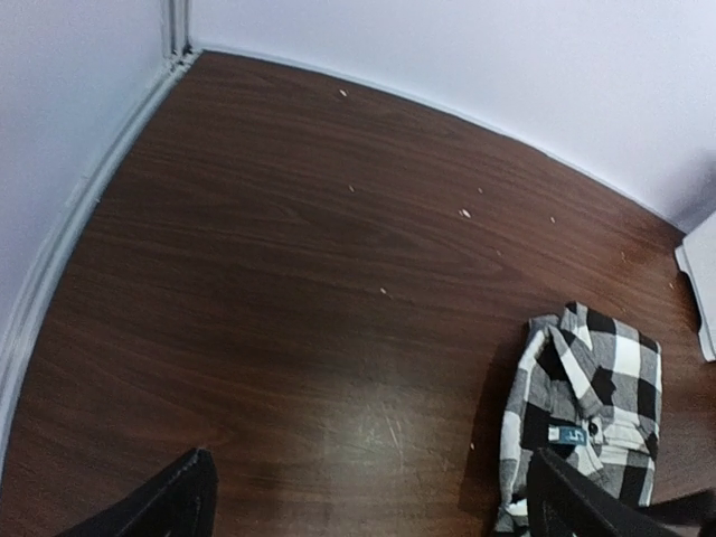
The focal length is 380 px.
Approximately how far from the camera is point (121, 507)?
5.7 centimetres

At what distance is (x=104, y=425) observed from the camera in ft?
0.690

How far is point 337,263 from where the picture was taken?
1.056 feet

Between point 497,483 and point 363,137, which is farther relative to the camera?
point 363,137

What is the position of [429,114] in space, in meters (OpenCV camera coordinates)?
(0.081, -0.217, 0.459)

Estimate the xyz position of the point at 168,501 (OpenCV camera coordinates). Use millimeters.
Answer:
(-45, 50, 67)

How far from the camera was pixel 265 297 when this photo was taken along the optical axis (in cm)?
29.0

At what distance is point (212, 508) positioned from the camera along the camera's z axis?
3.48 inches

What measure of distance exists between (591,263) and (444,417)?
0.298 m

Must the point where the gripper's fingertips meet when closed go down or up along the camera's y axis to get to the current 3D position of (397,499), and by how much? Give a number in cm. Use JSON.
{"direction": "down", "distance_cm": 11.1}

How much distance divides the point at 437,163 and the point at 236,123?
0.230m

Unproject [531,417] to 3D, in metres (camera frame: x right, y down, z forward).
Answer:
(0.131, 0.110, 0.266)

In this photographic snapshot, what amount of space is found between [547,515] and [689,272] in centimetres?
66.4

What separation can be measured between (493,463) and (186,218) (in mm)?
336

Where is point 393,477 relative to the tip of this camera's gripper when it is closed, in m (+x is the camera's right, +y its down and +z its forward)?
(0.018, 0.095, 0.163)

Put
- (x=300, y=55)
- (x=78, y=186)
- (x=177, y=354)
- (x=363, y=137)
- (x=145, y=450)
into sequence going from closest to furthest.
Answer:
(x=145, y=450), (x=177, y=354), (x=78, y=186), (x=363, y=137), (x=300, y=55)

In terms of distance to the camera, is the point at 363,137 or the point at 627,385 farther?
the point at 363,137

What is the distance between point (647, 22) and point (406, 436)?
0.560 meters

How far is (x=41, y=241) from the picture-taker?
0.807 ft

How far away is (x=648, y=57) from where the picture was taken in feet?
1.155

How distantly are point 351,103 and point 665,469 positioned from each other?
1.978ft

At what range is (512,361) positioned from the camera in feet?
1.081

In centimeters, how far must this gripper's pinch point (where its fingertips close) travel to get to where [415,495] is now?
19.8

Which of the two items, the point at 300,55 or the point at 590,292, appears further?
the point at 300,55

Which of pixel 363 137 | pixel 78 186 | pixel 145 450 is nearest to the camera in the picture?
pixel 145 450

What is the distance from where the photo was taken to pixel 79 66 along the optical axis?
24.7cm

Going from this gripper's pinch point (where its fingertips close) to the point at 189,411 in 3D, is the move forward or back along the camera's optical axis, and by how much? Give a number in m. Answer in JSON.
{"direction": "forward", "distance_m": 0.143}
